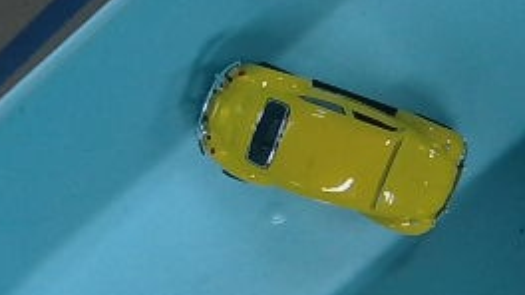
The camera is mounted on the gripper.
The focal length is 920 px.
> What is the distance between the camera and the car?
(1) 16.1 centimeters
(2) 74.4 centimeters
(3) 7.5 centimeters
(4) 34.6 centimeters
4
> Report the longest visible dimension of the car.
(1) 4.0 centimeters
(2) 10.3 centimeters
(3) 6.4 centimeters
2
